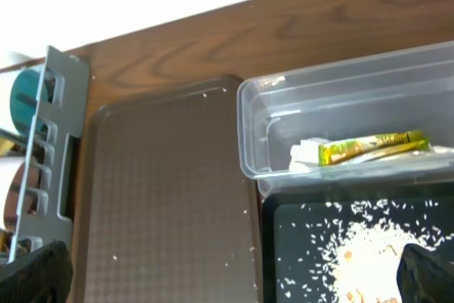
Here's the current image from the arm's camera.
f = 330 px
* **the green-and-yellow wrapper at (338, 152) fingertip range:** 361 mm
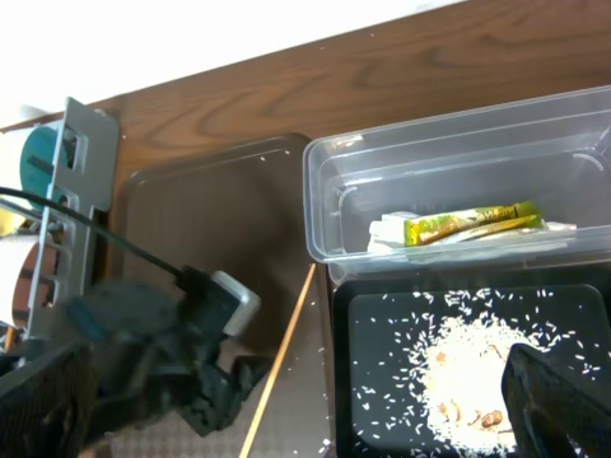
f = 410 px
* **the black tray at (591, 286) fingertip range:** 416 mm
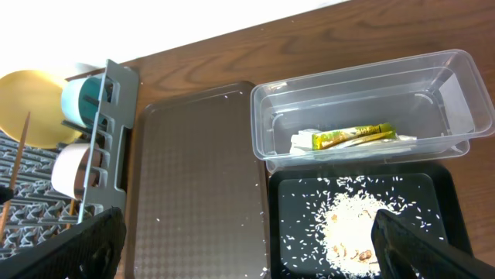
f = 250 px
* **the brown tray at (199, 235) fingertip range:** 417 mm
